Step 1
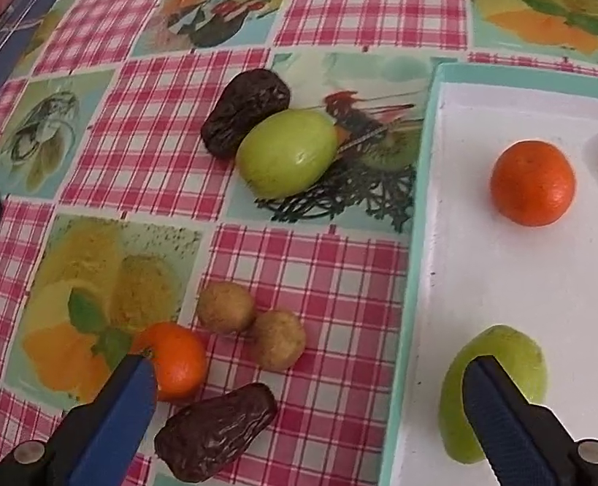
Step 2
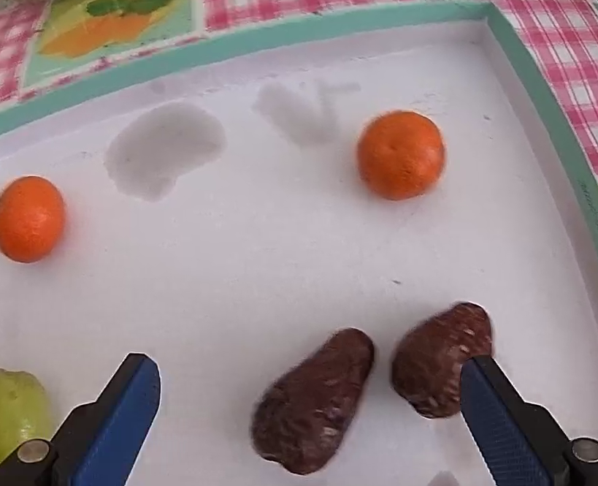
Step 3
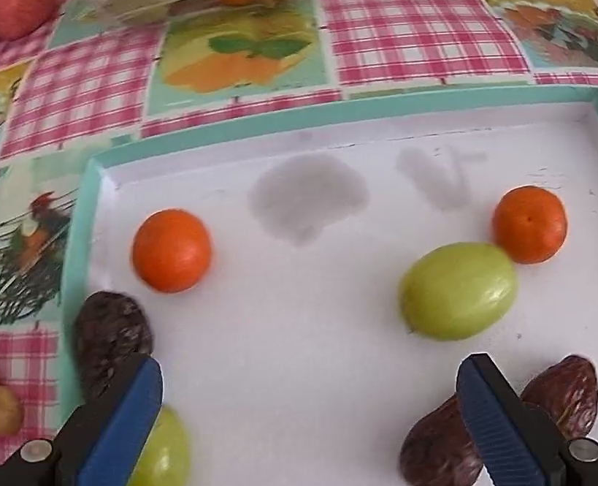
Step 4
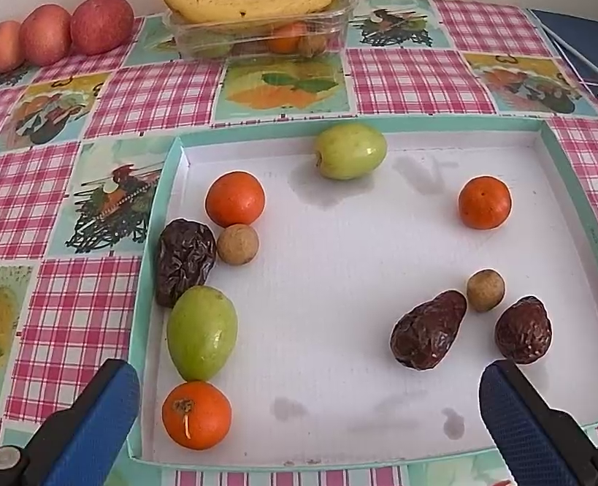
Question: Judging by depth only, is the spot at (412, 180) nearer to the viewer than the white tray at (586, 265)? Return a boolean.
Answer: False

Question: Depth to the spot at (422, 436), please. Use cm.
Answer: 21.7cm

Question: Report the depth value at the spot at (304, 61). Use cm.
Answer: 41.2cm

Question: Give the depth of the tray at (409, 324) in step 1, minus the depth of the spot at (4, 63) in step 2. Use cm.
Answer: -7.2cm

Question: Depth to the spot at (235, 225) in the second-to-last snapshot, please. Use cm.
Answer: 22.3cm

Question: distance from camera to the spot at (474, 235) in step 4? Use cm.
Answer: 28.5cm

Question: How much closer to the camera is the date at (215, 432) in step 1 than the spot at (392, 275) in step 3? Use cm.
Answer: 4.0cm

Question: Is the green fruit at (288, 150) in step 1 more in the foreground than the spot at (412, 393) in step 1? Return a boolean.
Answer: False

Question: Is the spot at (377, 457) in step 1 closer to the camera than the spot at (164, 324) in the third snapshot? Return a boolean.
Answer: True

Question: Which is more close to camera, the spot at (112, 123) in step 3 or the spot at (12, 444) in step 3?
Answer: The spot at (12, 444) in step 3

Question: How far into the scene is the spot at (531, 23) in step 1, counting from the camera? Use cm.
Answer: 23.3cm

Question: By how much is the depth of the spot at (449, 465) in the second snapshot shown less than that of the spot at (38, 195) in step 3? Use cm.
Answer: 10.3cm

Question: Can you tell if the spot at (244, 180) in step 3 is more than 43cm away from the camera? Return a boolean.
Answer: False

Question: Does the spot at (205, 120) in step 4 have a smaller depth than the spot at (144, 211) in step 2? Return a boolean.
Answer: False

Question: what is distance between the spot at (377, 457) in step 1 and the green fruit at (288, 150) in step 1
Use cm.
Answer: 13.9cm

